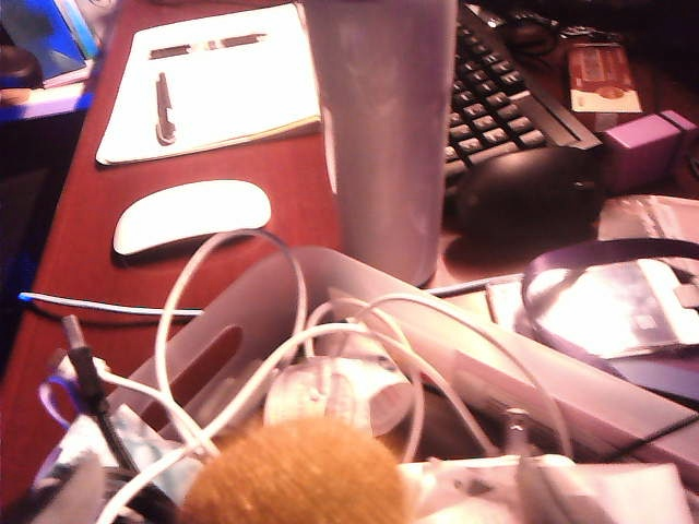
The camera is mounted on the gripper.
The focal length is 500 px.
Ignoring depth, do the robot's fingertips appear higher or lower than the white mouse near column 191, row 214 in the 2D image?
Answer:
Lower.
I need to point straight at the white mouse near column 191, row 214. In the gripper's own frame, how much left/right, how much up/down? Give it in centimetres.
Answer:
Left by 12.0 cm; down by 8.4 cm.
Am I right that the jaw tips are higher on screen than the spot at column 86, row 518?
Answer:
Yes.
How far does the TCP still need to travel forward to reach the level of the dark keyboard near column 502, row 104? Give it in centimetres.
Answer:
33.5 cm.
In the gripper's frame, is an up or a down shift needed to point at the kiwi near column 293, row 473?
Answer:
Down.
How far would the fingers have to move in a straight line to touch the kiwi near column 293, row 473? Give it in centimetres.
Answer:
3.9 cm.
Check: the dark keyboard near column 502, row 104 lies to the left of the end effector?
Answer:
No.
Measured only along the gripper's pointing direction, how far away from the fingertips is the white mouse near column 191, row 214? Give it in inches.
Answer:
10.7 in.
